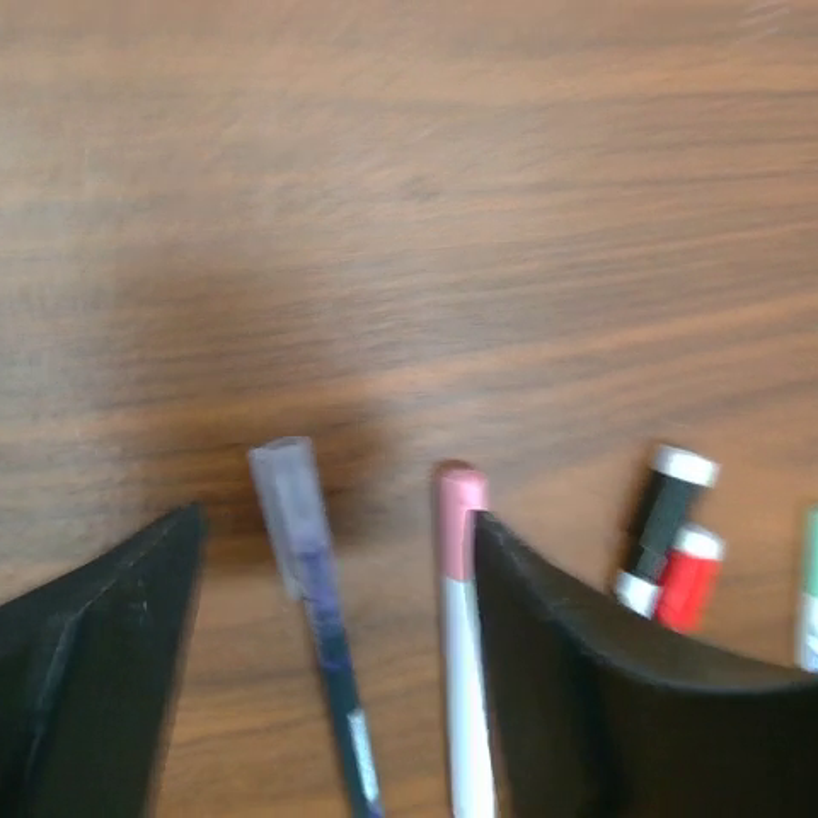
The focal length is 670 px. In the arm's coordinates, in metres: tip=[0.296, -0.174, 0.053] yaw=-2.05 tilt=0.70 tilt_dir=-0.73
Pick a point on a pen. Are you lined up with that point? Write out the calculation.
Pen: at (283, 464)
Going straight down, the gripper lands at: (311, 484)
Gap right in the picture ≈ -0.008 m
Gap up in the picture ≈ 0.006 m
Picture right, in the arm's axes = (cos(yaw), sin(yaw)) = (cos(-2.05), sin(-2.05)) = (-0.461, -0.887)
Picture up, in the arm's axes = (-sin(yaw), cos(yaw)) = (0.887, -0.461)
Move = gap right × picture right + gap up × picture up = -0.008 × (-0.461, -0.887) + 0.006 × (0.887, -0.461) = (0.009, 0.004) m
Target = tip + move = (0.296, -0.174) + (0.009, 0.004) = (0.305, -0.170) m
Length of the move = √(0.009² + 0.004²) = 0.010 m
Lined up (within 0.02 m)? 0.010 < 0.02, so yes
